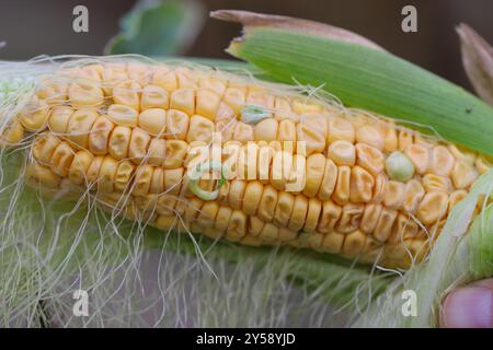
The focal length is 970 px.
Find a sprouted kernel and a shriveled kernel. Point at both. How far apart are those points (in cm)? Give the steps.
Sprouted kernel: pixel (399, 166), depth ≈ 23.0 cm
Shriveled kernel: pixel (314, 174), depth ≈ 22.4 cm
Difference in the image plane ≈ 2.1 cm
Depth difference = 23.0 - 22.4 = 0.6 cm
Straight-line distance = sqrt(difference in the image plane^2 + depth difference^2) = sqrt(2.1^2 + 0.6^2) = 2.2 cm
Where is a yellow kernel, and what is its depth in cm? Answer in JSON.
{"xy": [100, 136], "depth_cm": 21.9}
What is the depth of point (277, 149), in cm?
22.4
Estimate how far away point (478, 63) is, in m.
0.254
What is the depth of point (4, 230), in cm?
23.8
